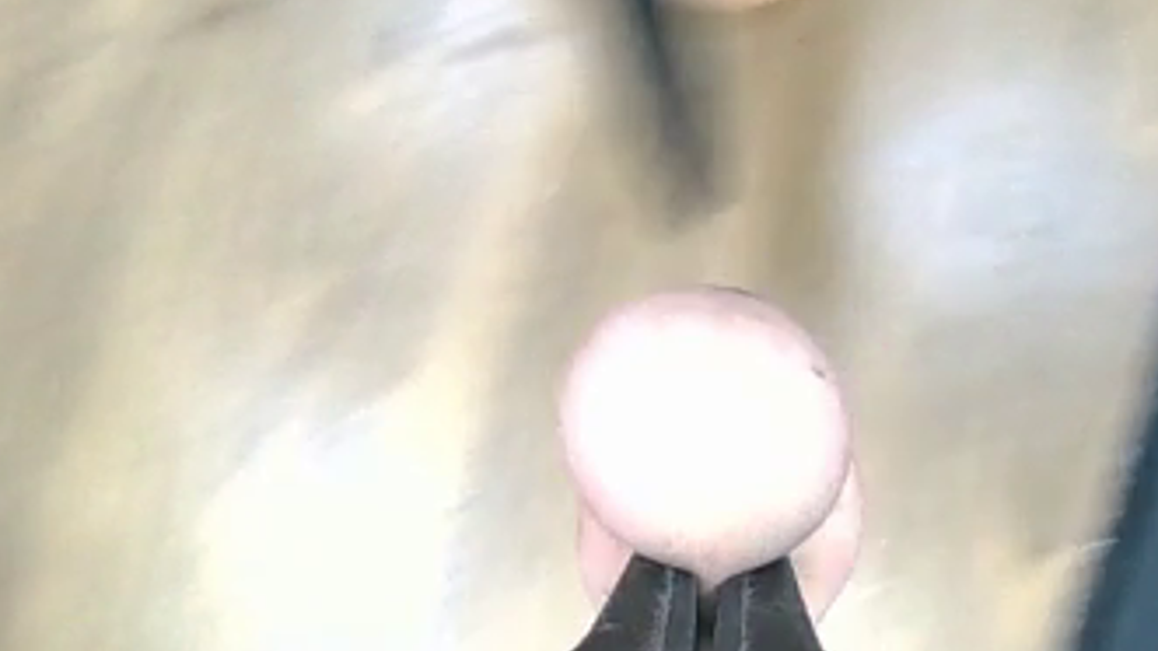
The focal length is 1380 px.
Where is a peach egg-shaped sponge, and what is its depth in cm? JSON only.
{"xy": [704, 421], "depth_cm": 11.8}
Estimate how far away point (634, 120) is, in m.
0.296
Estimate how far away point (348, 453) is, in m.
0.290
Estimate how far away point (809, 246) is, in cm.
30.2
